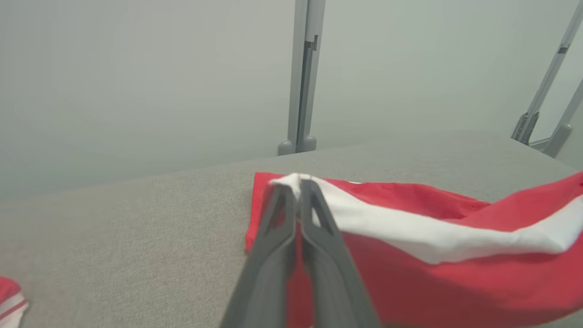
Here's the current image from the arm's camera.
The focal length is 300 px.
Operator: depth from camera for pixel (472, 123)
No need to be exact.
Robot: About 105 cm.
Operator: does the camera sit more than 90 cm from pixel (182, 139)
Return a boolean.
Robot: False
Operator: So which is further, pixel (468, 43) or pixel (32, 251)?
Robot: Pixel (468, 43).
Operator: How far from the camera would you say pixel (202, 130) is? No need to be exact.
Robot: Its depth is about 69 cm.
